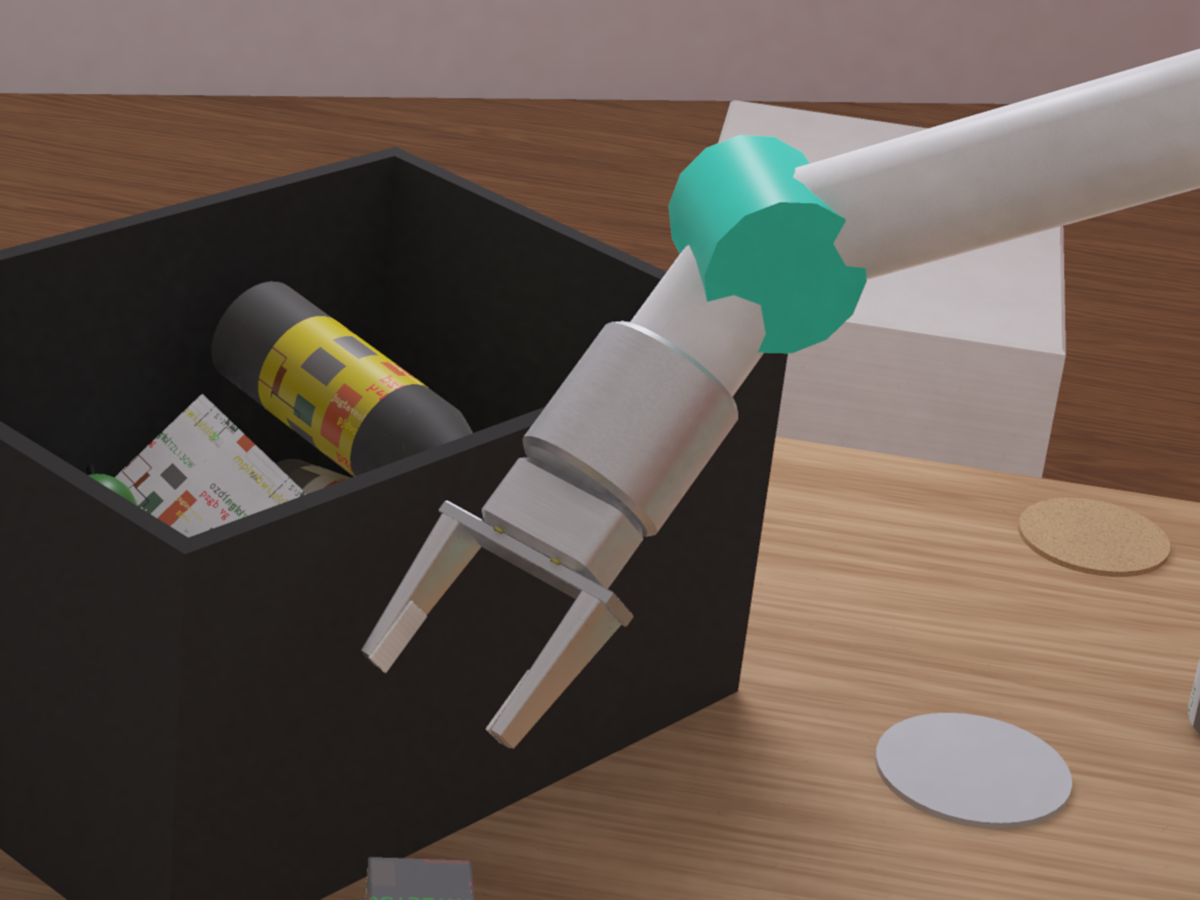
The distance from the camera to the coaster @ 1094,537 is 1.75 metres.
Of the bottle @ 328,381 and point 872,135, the one sitting further away is point 872,135.
Seen from the camera, point 387,589 lies at a depth of 1.29 metres.
The camera is separated from point 707,93 by 4.65 metres.
